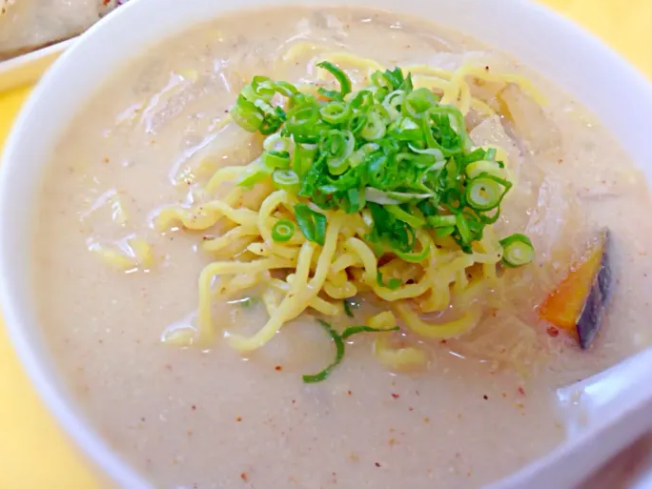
Query: Checking: how far is the orange kabocha piece from my camera right now?
Result: 10.3 inches
Query: How far from the camera would you say pixel [328, 176] is?
Result: 10.0 inches
Query: I need the actual distance from the orange kabocha piece located at [581, 294] to pixel [292, 229], not the on-screen one.
Result: 2.8 inches
Query: I'd like the distance from the camera to pixel [562, 205].
Result: 10.9 inches
Query: Give the 3D distance separating pixel [547, 275] and pixel [328, 176].
Result: 2.4 inches
